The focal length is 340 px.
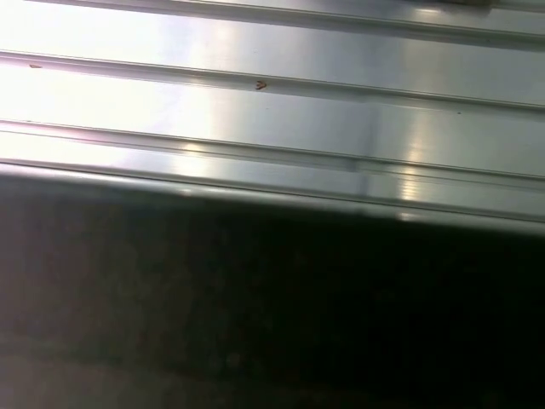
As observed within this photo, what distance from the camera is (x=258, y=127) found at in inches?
7.75

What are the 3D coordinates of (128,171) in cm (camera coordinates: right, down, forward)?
(-8.3, -2.1, 19.6)

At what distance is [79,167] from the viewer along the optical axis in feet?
0.642

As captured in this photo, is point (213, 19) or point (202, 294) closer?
point (202, 294)

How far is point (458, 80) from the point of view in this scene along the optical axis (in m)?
0.193

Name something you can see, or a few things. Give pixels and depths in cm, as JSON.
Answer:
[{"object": "ribbed table", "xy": [272, 102], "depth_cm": 19.7}]

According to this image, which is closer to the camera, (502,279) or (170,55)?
(502,279)

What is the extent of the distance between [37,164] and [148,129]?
0.067 metres

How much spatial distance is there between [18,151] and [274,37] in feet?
0.538

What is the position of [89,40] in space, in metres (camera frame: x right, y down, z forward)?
(-0.106, -0.099, 0.197)

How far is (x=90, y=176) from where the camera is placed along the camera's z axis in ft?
0.609

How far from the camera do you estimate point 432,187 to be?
7.61 inches

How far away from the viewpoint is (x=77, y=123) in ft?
0.648

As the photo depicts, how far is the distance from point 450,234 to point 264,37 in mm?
150

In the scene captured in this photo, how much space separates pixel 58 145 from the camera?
197 millimetres

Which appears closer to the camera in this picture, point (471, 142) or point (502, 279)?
point (502, 279)

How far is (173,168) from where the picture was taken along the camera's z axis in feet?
0.642

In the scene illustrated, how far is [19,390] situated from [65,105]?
6.14 inches
